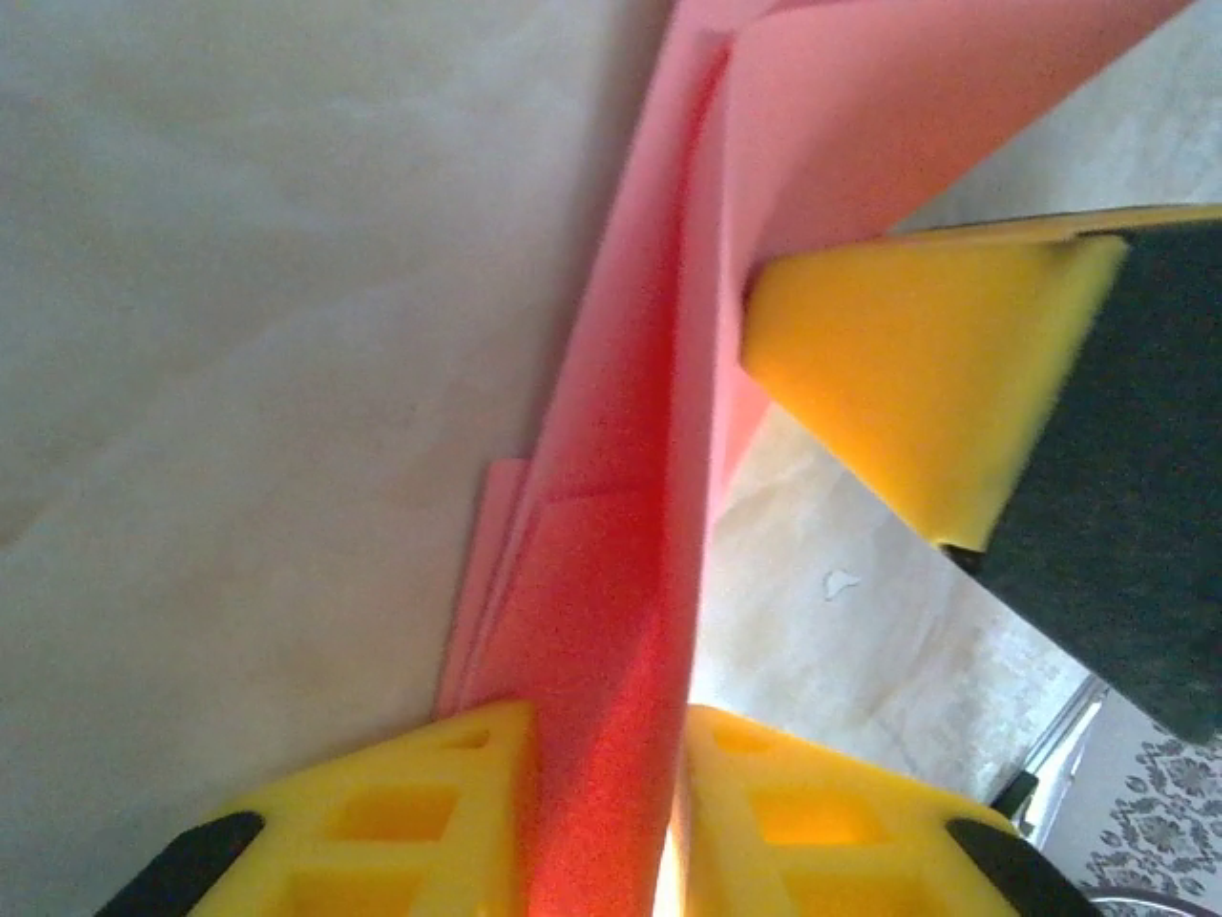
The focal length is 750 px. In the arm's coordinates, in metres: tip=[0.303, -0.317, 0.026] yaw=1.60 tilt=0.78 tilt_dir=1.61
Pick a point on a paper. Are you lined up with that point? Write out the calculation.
Paper: at (611, 575)
Where the gripper would land if lowered straight down: (577, 718)
Offset right in the image ≈ 0.008 m
Offset up in the image ≈ 0.018 m
Image right, in the arm's axes = (cos(yaw), sin(yaw)) = (cos(1.60), sin(1.60)) = (-0.029, 1.000)
Image up, in the arm's axes = (-sin(yaw), cos(yaw)) = (-1.000, -0.029)
Move = offset right × image right + offset up × image up = 0.008 × (-0.029, 1.000) + 0.018 × (-1.000, -0.029) = (-0.018, 0.007) m
Target = tip + move = (0.303, -0.317) + (-0.018, 0.007) = (0.285, -0.310) m
Distance to move = √((-0.018)² + 0.007²) = 0.019 m
Lined up (within 0.02 m)? 0.019 < 0.02, so yes
